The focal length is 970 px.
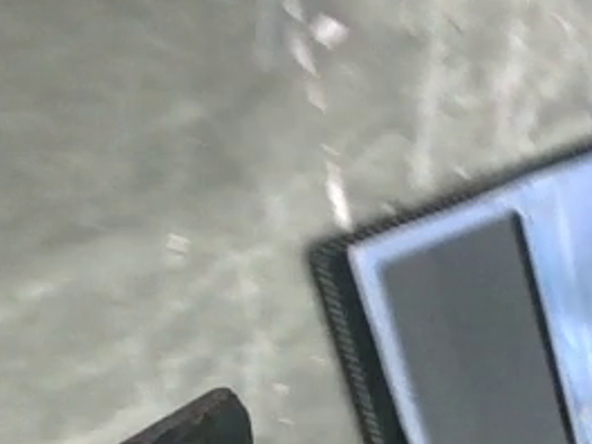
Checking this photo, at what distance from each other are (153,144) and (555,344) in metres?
0.140

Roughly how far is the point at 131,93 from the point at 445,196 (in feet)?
0.319

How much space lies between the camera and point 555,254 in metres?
0.307

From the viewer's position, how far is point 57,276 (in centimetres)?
25.5

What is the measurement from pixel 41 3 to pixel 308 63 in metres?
0.070

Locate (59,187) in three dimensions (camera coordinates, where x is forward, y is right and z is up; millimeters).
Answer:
(255, -56, 8)

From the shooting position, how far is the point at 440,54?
0.297m

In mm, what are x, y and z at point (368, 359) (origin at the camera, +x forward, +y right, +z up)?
(282, 22, -40)

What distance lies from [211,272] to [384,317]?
0.168 feet

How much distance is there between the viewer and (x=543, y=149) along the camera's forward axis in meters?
0.313

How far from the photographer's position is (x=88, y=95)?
25.7 centimetres

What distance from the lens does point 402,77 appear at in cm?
29.2

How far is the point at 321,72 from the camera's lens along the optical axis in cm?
28.2

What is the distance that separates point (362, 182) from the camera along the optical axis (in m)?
0.287

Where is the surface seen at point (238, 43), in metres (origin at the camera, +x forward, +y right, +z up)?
(0.272, -0.014, 0.047)

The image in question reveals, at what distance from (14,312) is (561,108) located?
178 millimetres

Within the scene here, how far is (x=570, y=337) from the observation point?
0.310 meters
